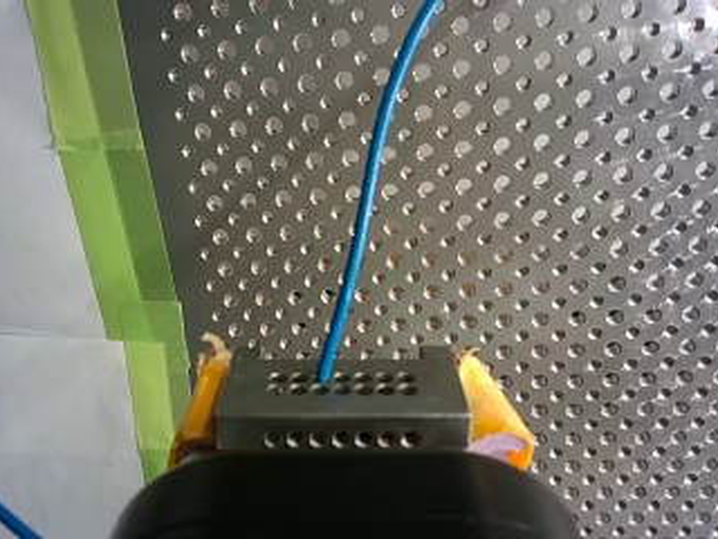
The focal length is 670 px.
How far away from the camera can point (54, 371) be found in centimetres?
43.3

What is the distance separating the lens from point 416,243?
38.4cm

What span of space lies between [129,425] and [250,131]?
216 mm

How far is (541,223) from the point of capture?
0.373 metres

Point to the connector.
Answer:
[342,389]

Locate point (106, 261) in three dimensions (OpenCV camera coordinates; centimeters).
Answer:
(-15.1, -0.5, 40.0)

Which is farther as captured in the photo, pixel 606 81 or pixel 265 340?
pixel 265 340

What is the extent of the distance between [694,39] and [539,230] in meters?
0.115

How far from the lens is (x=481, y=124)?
358mm

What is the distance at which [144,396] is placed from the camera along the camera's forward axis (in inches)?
17.00

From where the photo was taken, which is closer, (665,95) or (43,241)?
(665,95)

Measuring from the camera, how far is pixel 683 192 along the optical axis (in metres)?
0.360

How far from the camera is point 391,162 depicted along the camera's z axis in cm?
36.6

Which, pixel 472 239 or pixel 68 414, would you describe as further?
pixel 68 414

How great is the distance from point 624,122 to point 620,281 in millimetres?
87

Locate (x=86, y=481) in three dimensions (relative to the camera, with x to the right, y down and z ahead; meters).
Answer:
(-0.192, 0.149, 0.466)

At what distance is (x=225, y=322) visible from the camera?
16.03 inches
